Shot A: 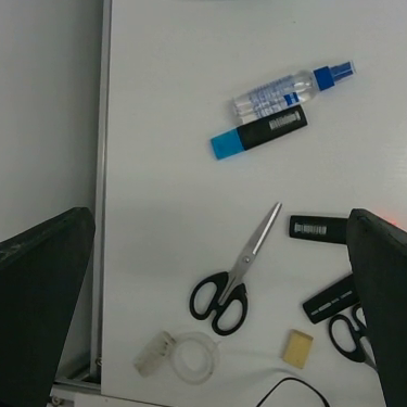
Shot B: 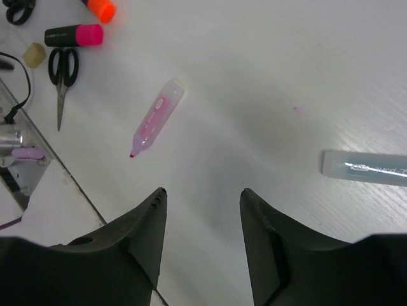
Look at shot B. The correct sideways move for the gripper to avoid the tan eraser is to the right.
